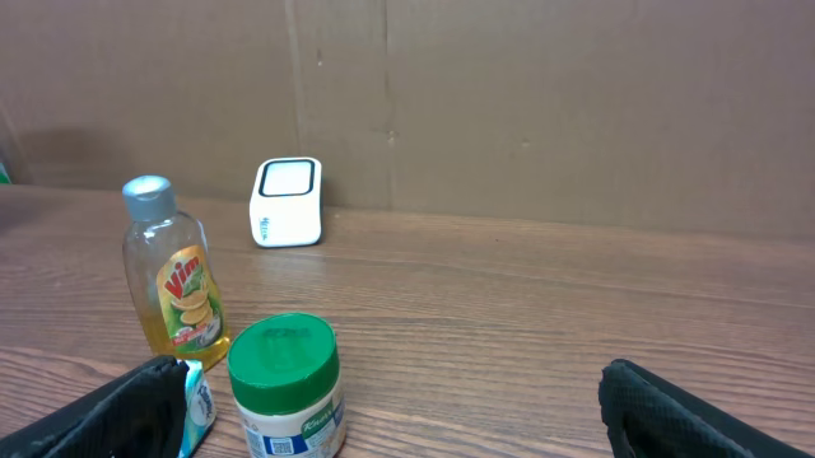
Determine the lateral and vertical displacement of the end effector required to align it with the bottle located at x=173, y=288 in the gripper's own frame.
left 0.174 m, down 0.098 m

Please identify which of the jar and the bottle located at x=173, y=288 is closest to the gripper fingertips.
the jar

